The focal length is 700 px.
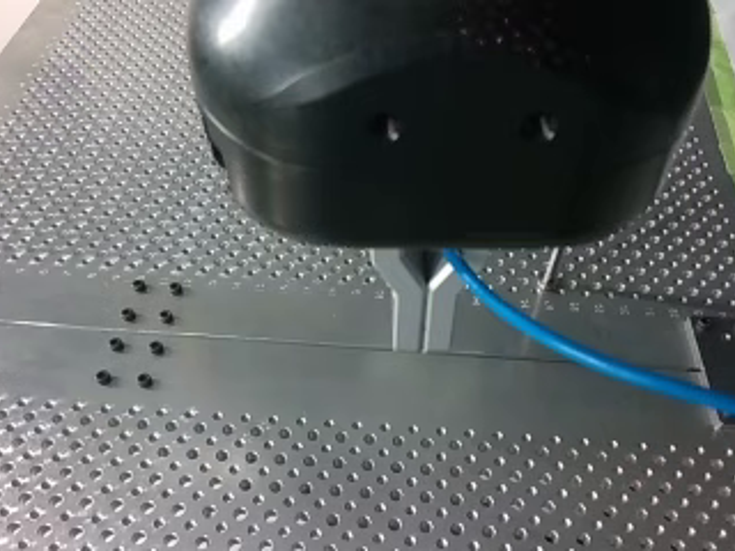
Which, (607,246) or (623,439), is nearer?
(623,439)

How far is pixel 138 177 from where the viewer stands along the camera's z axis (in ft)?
2.19

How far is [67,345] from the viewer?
535 millimetres

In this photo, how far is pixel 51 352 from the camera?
0.53 m

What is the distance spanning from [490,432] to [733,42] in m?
0.65

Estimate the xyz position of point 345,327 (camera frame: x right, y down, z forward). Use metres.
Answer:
(-0.017, 0.041, 0.552)

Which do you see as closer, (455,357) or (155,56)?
(455,357)

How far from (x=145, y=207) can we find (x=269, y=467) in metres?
0.29

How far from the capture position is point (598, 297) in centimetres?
57.7

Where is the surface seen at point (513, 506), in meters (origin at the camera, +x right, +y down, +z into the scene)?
(0.097, 0.153, 0.459)

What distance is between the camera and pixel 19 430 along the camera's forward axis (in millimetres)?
485

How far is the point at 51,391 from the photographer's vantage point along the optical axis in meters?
0.51

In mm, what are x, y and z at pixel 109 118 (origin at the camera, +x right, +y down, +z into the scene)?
(-266, -162, 730)

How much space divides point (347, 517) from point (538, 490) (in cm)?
12.8

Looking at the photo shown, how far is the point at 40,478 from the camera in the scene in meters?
0.46

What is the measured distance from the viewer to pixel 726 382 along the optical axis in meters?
0.52

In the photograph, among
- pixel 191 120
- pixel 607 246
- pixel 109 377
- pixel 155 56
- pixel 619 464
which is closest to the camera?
pixel 619 464

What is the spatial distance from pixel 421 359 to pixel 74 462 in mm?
254

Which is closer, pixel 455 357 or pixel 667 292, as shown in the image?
pixel 455 357

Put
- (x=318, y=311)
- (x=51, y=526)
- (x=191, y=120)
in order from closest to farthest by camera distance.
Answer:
(x=51, y=526)
(x=318, y=311)
(x=191, y=120)

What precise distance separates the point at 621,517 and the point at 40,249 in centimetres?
50.4

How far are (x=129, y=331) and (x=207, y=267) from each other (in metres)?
0.09

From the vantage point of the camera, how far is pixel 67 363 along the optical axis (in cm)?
52.4
